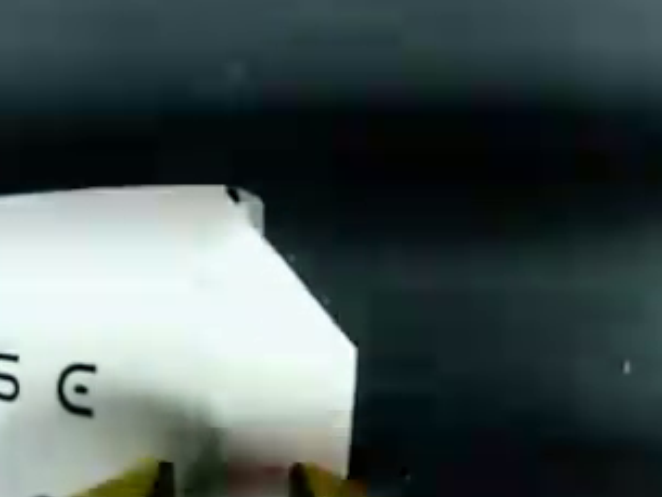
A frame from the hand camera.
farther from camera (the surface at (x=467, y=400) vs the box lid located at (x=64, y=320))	surface at (x=467, y=400)
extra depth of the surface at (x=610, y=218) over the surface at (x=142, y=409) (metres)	0.052
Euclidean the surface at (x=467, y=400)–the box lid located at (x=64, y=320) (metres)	0.145
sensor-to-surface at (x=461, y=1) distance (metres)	0.151
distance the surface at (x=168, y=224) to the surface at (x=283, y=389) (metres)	0.054
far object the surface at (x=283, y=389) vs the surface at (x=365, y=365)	surface at (x=365, y=365)
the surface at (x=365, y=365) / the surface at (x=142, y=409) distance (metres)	0.086
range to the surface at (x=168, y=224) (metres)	0.118
